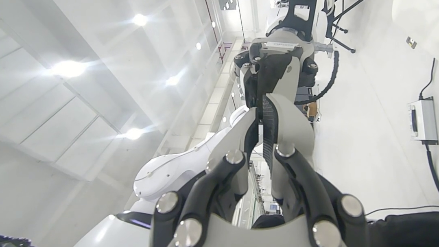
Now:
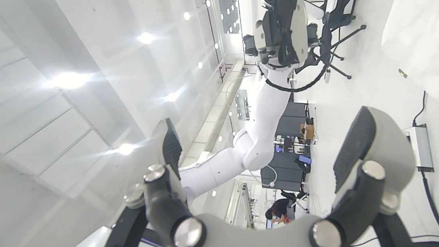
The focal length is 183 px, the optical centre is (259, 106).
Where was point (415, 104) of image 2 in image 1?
[422, 77]
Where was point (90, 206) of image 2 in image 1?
[107, 187]
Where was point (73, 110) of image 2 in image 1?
[77, 99]
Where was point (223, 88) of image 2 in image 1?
[223, 69]
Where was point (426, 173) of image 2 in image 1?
[430, 146]
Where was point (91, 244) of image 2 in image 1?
[101, 232]
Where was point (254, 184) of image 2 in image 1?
[259, 161]
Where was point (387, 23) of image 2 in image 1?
out of view
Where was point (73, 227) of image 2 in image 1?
[94, 206]
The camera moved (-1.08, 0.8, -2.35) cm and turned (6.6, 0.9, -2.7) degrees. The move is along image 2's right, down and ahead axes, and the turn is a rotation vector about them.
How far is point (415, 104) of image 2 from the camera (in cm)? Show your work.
Same point in image 1: (422, 77)
Lens distortion: small
Without the rotation = (422, 77) rotated by (-6.6, -0.9, 2.7) degrees = (416, 106)
Parallax in y = 106 - 104 = 2 px, too small to triangulate
Depth by eye ≈ 123.3 cm
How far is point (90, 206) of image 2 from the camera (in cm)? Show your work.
Same point in image 1: (107, 187)
Lens distortion: small
Without the rotation = (107, 187) rotated by (-6.6, -0.9, 2.7) degrees = (88, 207)
Parallax in x = 88 - 90 = -2 px, too small to triangulate
Depth by eye ≈ 354.4 cm
